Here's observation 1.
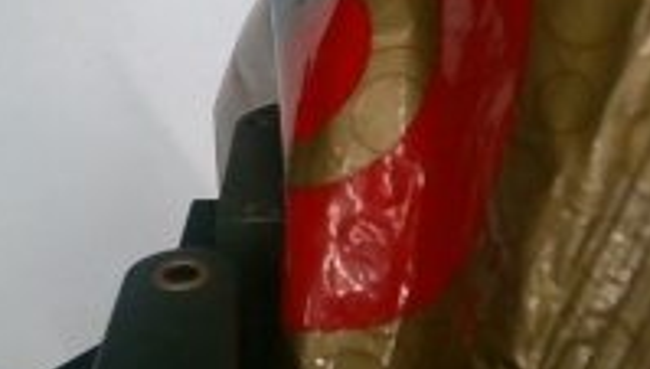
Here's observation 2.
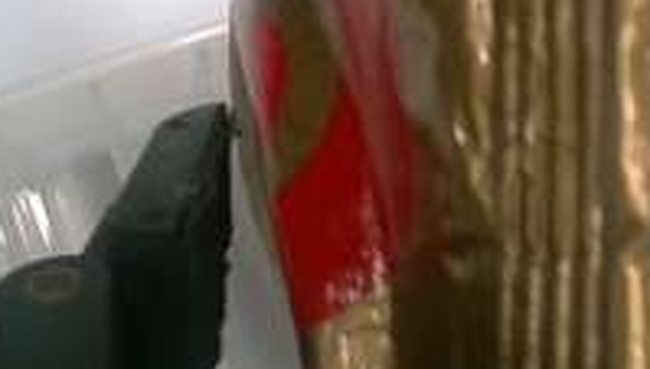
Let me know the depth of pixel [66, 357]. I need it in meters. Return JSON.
{"value_m": 0.062}
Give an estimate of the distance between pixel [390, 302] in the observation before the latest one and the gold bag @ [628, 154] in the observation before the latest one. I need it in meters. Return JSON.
{"value_m": 0.028}
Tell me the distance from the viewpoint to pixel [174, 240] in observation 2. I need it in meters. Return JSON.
{"value_m": 0.077}
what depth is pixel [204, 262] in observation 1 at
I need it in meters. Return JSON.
{"value_m": 0.083}
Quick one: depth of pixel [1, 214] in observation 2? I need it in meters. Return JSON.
{"value_m": 0.204}
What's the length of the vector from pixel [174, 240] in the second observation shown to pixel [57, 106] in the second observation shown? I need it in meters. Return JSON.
{"value_m": 0.108}
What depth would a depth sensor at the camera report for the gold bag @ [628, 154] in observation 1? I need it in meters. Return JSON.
{"value_m": 0.054}
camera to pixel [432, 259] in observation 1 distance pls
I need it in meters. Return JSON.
{"value_m": 0.069}
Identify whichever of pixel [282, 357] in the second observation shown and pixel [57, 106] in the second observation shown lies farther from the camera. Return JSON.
{"value": "pixel [282, 357] in the second observation shown"}
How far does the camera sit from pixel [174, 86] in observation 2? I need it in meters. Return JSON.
{"value_m": 0.187}
